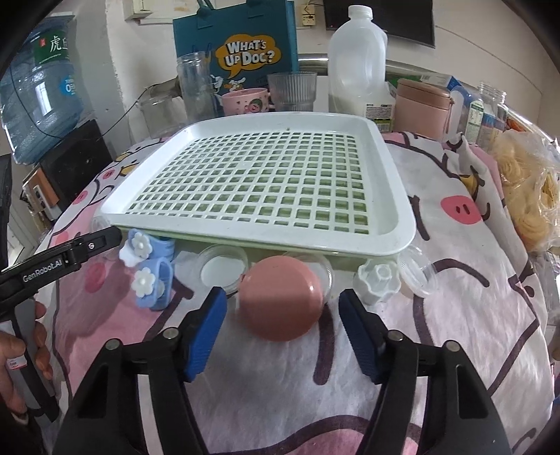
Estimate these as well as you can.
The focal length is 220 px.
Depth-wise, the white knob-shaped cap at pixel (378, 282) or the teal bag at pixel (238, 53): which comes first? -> The white knob-shaped cap
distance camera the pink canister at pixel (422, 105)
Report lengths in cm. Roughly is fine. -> 23 centimetres
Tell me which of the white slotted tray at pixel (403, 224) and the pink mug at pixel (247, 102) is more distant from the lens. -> The pink mug
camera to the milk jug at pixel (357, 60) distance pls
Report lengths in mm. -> 238 millimetres
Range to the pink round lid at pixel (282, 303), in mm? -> 110 millimetres
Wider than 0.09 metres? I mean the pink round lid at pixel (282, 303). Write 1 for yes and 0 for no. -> 0
